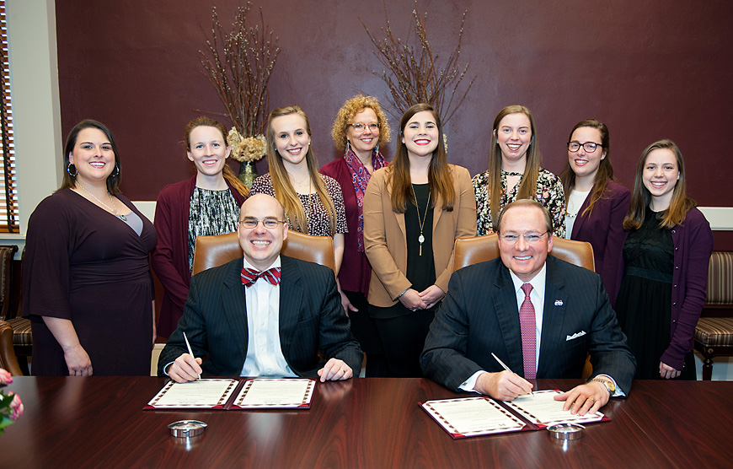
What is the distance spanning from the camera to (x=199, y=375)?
1799mm

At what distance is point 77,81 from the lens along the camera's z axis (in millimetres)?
4656

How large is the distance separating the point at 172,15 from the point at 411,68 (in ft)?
6.79

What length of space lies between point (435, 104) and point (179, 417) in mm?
3599

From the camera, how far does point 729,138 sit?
457 cm

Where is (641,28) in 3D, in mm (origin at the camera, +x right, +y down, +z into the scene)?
(2295, -1719, 4520)

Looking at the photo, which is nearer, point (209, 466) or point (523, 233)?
point (209, 466)

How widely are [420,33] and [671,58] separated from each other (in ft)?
6.96

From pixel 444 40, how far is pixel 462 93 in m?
0.47

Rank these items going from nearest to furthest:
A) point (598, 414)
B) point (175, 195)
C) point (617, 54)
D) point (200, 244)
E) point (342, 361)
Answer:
point (598, 414) < point (342, 361) < point (200, 244) < point (175, 195) < point (617, 54)

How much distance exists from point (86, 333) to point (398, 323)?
152 centimetres

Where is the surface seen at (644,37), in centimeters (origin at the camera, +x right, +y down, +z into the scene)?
(232, -165, 453)

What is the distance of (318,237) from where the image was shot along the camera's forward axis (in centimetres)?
249

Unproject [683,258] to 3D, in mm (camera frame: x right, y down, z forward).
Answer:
(1652, 125, 2820)

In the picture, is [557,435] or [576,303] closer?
[557,435]

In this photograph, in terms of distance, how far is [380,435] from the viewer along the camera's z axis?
1405 millimetres

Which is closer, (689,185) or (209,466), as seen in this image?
(209,466)

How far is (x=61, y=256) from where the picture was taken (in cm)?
245

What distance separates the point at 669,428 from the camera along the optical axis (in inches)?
57.2

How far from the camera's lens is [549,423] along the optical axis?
1473 mm

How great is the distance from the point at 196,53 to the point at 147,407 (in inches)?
147

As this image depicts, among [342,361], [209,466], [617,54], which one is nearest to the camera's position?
[209,466]

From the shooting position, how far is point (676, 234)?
9.32ft
